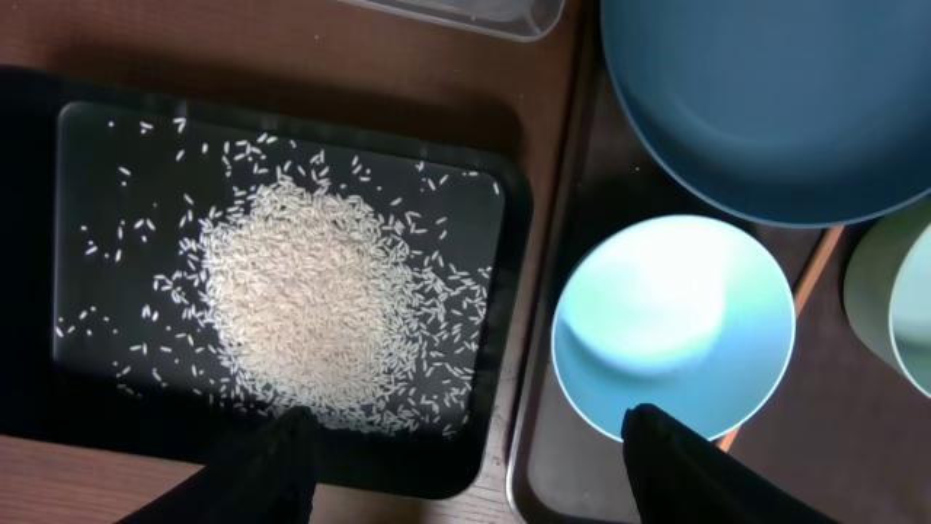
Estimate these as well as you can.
Question: Is the shallow black rectangular tray at (63, 405) positioned less than 10 centimeters from the arm's fingertips? True or false?
Answer: false

Question: Gripper-to-brown serving tray at (568, 475) alignment offset, please. [cm]
Answer: right 6.2 centimeters / down 17.6 centimeters

Question: Should you shift left or right to be lined up with the pale-blue bowl at (674, 322)?
Answer: right

Question: Tool tip moves 7 centimeters along its heading. Still short of the pale-blue bowl at (674, 322) afterwards? True or false?
Answer: true

